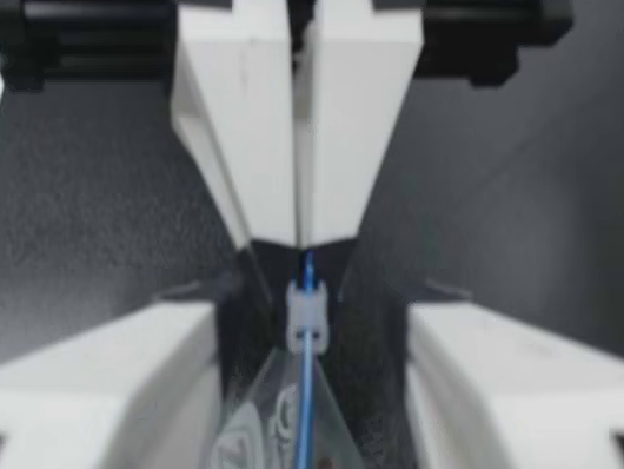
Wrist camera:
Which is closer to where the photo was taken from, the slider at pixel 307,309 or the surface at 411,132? The slider at pixel 307,309.
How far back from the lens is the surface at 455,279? Approximately 33cm.
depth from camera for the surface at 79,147 Approximately 34cm.
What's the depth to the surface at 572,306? Approximately 33cm.
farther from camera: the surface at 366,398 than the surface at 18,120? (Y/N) N.
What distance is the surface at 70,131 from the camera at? Approximately 35cm.
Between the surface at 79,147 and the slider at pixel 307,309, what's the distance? Approximately 23cm.
